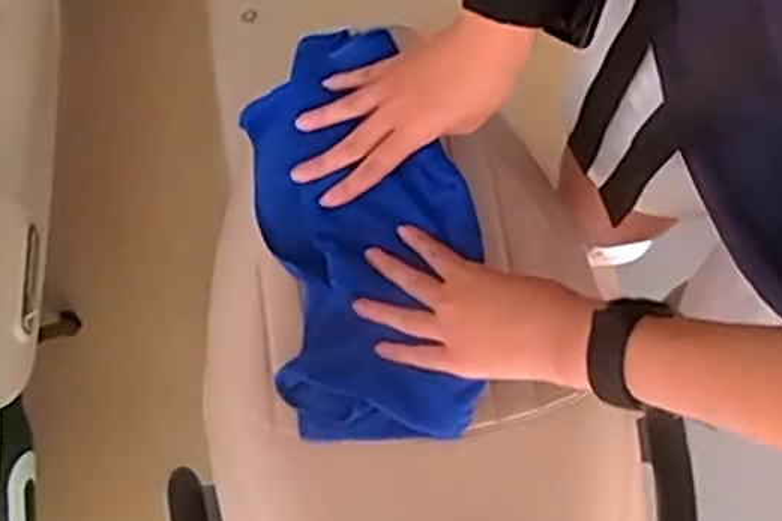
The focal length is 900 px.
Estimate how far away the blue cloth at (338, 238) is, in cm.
61.1
